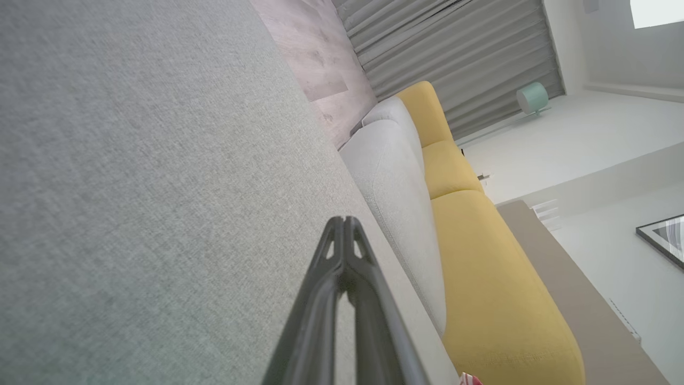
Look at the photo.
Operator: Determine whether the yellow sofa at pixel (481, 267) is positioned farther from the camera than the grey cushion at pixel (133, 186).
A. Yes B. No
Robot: A. Yes
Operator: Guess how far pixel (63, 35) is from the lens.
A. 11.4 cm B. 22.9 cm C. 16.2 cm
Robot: A. 11.4 cm
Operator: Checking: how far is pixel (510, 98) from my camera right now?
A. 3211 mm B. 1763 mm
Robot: A. 3211 mm
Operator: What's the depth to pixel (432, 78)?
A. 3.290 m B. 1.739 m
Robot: A. 3.290 m
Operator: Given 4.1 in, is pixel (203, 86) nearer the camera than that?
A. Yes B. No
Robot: B. No
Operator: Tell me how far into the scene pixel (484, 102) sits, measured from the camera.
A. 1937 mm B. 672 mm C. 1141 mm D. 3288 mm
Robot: D. 3288 mm
